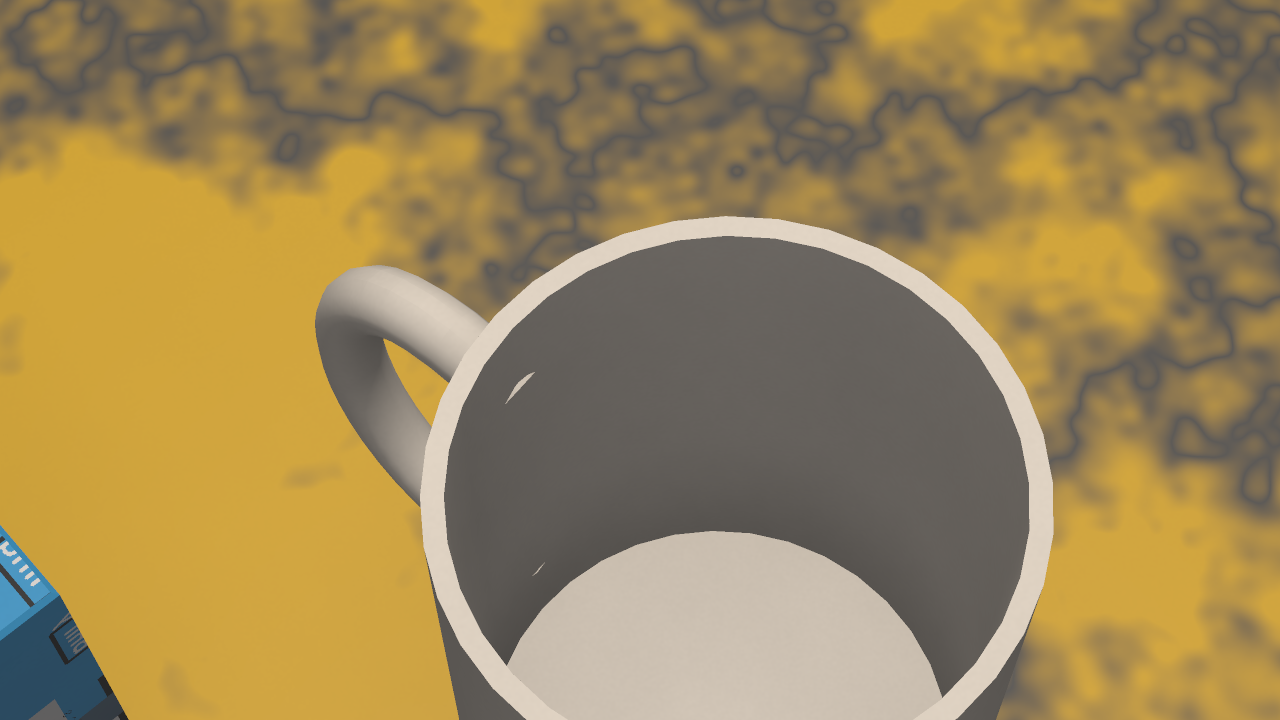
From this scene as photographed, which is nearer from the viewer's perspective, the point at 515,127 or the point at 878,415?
the point at 878,415

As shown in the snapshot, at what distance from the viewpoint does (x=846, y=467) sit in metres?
0.393

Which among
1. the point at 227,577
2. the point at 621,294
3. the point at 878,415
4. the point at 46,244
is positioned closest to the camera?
the point at 621,294

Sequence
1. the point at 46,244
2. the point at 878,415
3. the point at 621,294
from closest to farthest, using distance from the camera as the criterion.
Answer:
the point at 621,294
the point at 878,415
the point at 46,244

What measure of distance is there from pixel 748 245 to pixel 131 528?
142 mm

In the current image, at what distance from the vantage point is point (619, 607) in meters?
0.423

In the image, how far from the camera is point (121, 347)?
450 millimetres

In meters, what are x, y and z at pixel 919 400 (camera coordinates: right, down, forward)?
(0.039, 0.006, 0.359)

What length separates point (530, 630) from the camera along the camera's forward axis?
0.421m

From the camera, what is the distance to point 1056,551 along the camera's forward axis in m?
0.431

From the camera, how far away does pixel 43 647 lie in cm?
36.1

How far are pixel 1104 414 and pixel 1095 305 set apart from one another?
2.1 cm

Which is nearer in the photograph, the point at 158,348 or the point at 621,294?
the point at 621,294

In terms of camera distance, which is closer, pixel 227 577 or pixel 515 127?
pixel 227 577

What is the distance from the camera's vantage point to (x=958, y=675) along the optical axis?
1.302 ft

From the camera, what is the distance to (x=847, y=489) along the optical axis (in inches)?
15.74

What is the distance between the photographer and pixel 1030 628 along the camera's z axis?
1.394 ft

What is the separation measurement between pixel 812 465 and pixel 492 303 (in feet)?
0.263

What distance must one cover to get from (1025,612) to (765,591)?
0.111m

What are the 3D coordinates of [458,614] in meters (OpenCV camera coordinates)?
(-0.022, 0.031, 0.317)

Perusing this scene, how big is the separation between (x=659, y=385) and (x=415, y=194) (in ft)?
0.334

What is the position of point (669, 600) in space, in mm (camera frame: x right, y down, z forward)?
(5, 39, 423)

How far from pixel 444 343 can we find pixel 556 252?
0.362 ft
